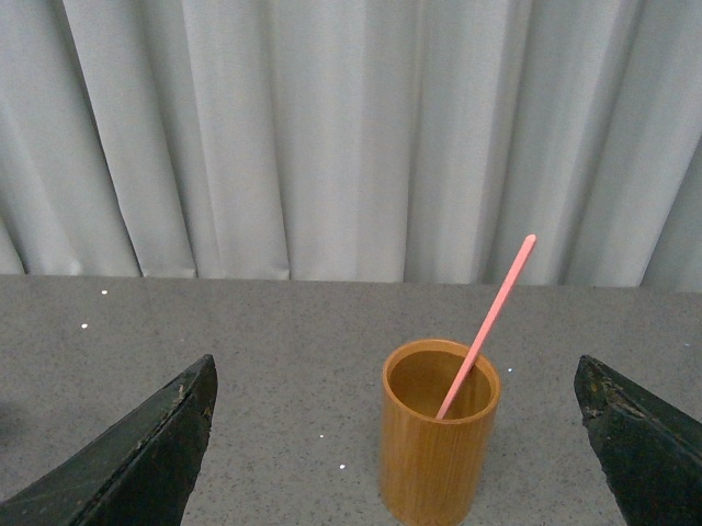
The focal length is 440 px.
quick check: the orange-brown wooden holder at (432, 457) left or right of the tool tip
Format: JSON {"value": "right"}
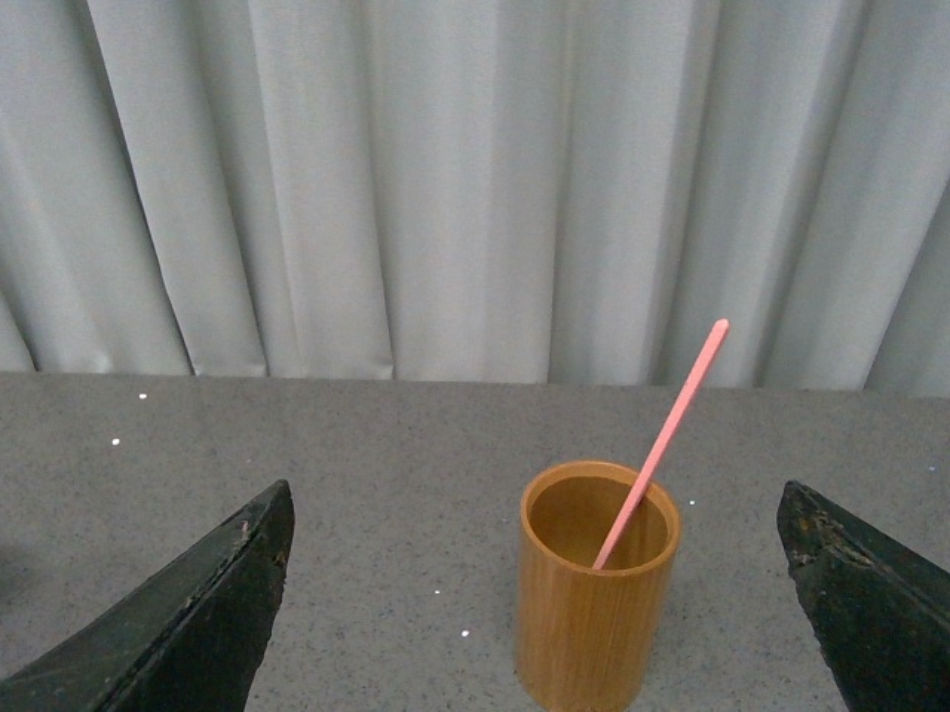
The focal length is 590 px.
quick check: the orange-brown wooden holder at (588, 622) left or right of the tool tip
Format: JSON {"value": "right"}
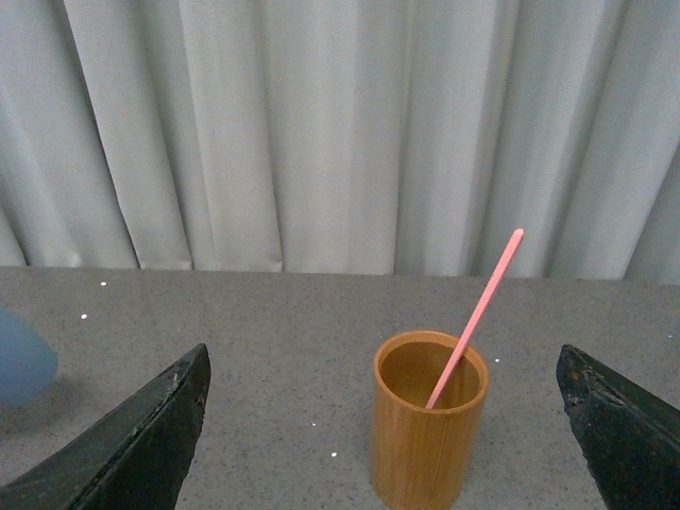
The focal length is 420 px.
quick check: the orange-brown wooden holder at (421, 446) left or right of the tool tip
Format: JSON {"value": "right"}
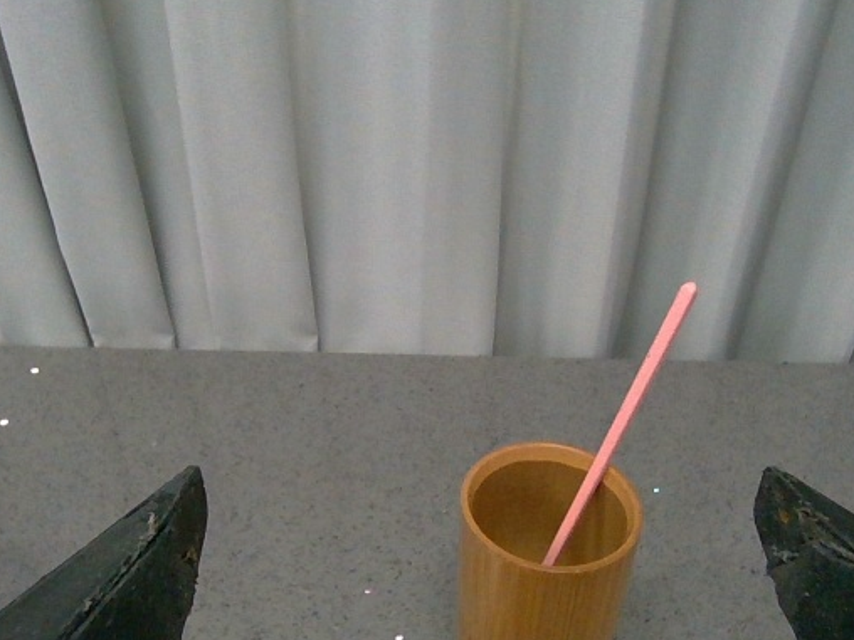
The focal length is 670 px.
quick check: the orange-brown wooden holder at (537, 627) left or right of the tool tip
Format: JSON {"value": "right"}
